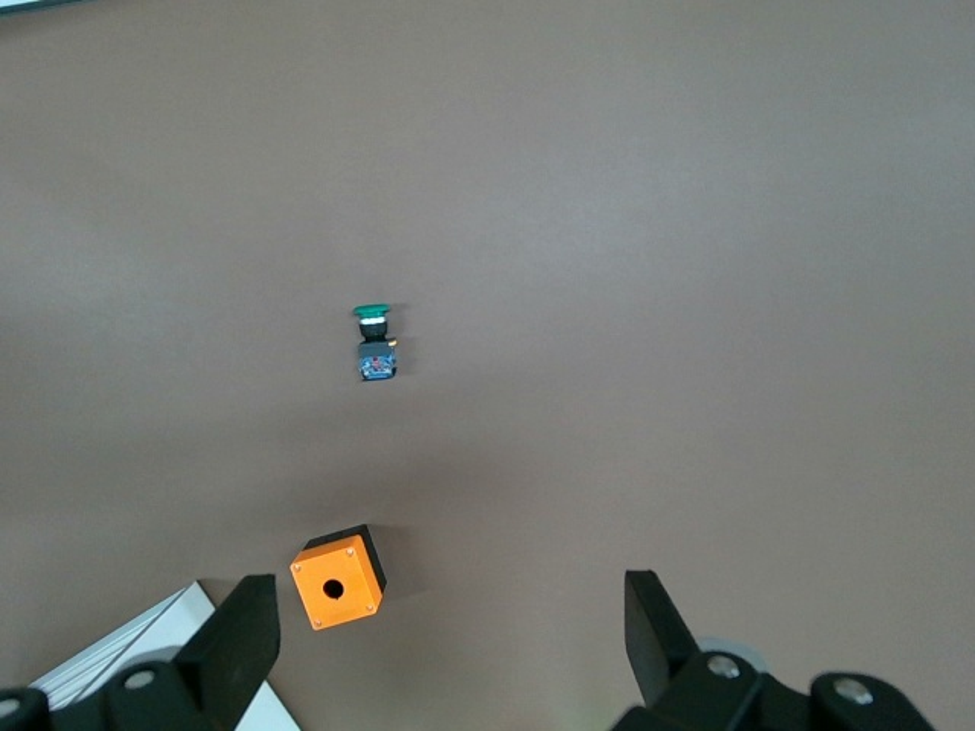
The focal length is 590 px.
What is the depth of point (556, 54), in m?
0.60
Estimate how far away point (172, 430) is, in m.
0.66
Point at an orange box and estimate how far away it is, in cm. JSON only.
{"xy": [340, 579], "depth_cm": 61.2}
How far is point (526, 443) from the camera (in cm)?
65.5
